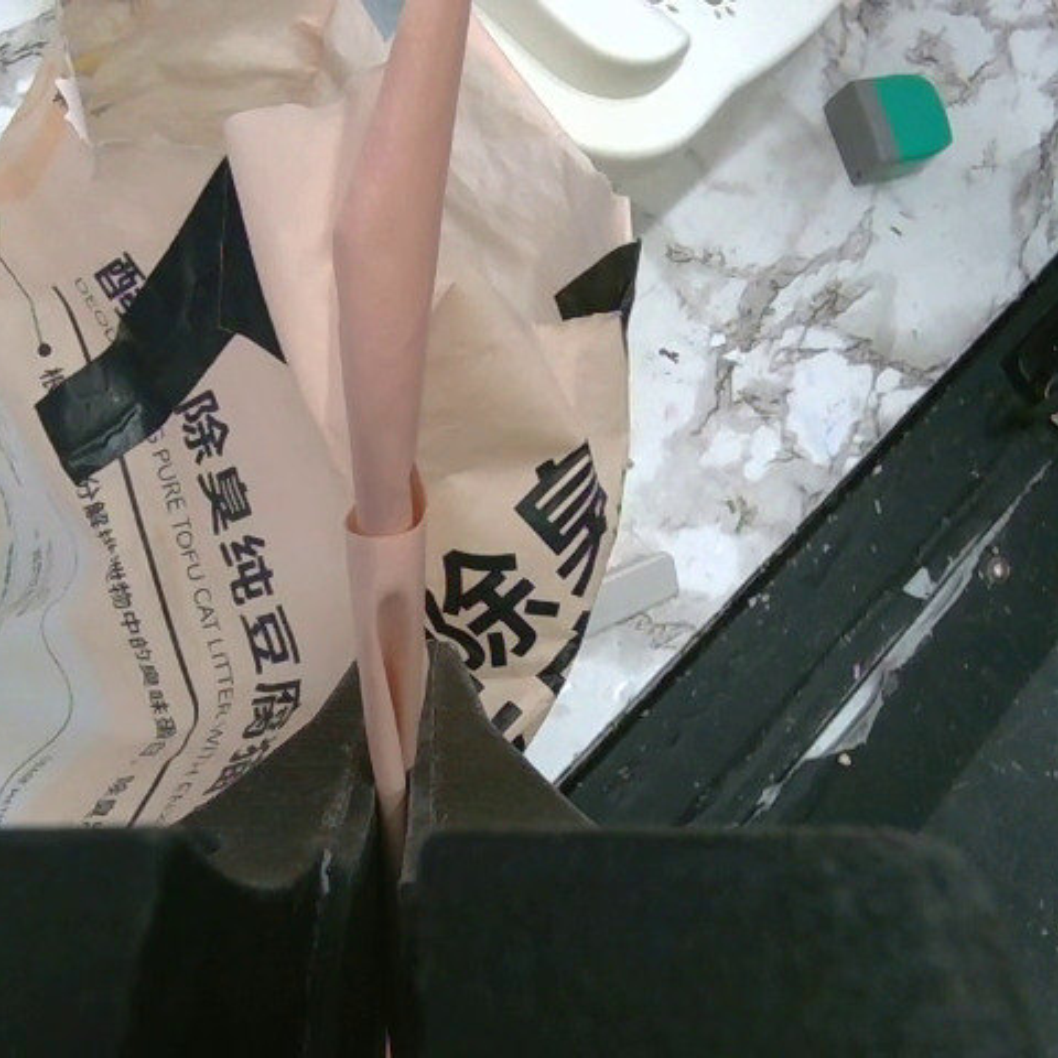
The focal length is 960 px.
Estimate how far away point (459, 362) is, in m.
0.14
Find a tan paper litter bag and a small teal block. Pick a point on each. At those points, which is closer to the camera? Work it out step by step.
Tan paper litter bag: at (179, 441), depth ≈ 15.2 cm
Small teal block: at (887, 124), depth ≈ 43.7 cm
Compare the depths: 15.2 < 43.7
Closer to the camera: tan paper litter bag
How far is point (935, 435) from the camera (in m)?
0.45
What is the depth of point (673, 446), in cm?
39.9
